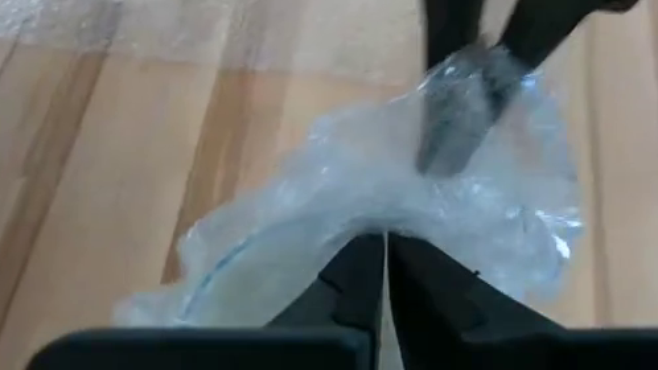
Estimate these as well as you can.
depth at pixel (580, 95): 9.6 inches.
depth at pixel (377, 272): 3.0 inches.
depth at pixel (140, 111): 9.7 inches.
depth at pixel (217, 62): 10.0 inches.
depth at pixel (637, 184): 9.0 inches.
